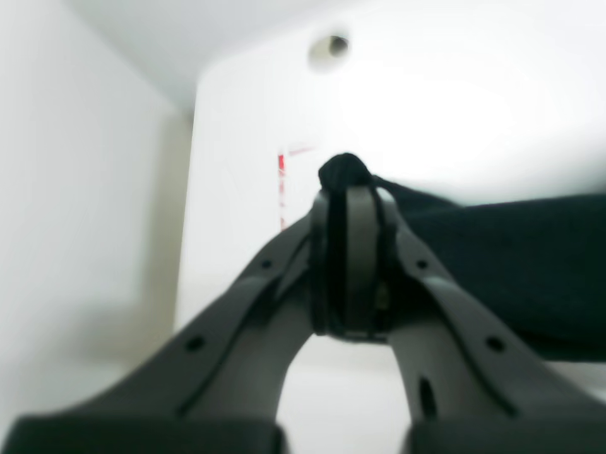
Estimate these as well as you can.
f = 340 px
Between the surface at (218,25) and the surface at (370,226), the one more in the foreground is the surface at (370,226).
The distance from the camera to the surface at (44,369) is 18.2 inches.
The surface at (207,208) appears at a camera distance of 19.6 inches.
